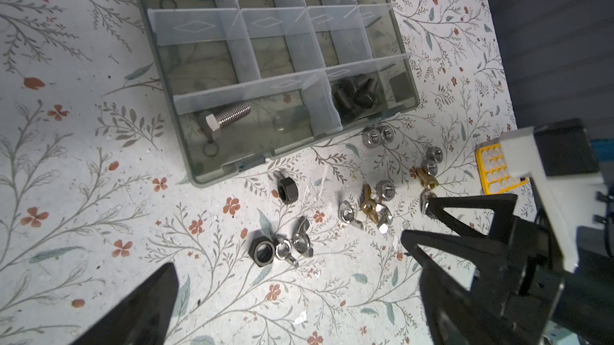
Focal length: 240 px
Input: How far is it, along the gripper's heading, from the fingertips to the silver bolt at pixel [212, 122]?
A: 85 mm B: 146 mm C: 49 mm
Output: B
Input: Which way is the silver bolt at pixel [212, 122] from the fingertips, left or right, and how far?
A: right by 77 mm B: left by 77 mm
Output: B
